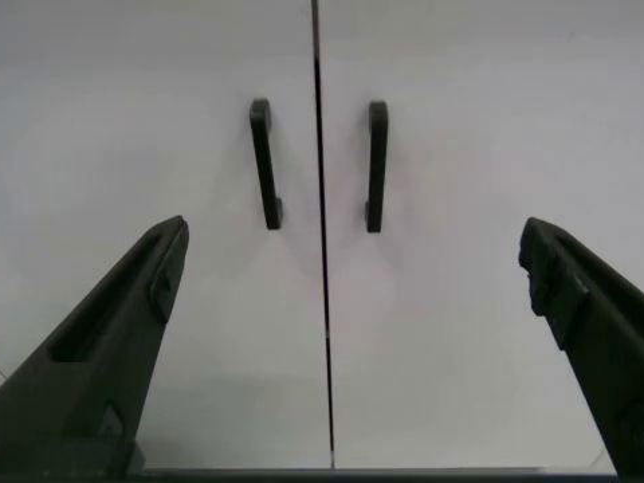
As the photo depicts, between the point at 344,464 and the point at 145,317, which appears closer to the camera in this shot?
the point at 145,317

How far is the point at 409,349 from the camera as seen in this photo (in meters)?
0.428

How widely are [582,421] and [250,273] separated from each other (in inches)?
16.33

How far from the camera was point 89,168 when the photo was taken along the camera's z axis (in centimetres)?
32.6

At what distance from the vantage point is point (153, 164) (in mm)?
318

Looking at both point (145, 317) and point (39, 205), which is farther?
point (39, 205)

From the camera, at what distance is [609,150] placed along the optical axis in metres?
0.281

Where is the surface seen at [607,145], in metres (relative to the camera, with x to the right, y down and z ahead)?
(0.184, -0.062, 0.279)

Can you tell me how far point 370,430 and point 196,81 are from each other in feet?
1.468

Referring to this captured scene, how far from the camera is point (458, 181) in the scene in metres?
0.305

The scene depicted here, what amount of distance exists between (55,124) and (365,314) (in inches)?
11.31

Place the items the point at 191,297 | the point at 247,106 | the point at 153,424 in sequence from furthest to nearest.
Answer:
1. the point at 153,424
2. the point at 191,297
3. the point at 247,106

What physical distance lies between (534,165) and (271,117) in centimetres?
17.9

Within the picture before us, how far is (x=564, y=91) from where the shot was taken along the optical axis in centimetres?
25.9

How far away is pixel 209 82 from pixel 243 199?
8.9 cm

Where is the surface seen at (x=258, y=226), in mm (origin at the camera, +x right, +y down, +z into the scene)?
(-51, -12, 346)

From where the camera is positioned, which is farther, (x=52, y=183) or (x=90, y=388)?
(x=52, y=183)

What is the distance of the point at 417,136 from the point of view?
0.285 meters

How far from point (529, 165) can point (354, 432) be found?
0.399 metres

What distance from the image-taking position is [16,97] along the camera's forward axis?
293mm

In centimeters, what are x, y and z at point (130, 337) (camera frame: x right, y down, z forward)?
(-3.7, 1.9, 8.5)

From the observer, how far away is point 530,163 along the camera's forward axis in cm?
29.1

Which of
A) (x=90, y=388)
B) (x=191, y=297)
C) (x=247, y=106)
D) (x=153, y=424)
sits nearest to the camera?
(x=90, y=388)
